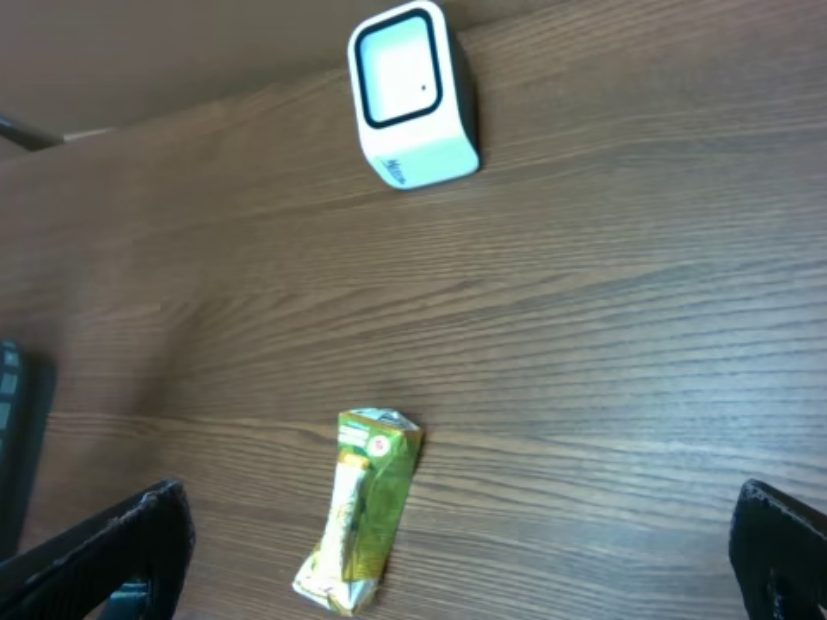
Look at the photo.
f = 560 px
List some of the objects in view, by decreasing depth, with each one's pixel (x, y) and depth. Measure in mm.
- white cube device: [410, 80], 442 mm
- green snack packet: [378, 452], 384 mm

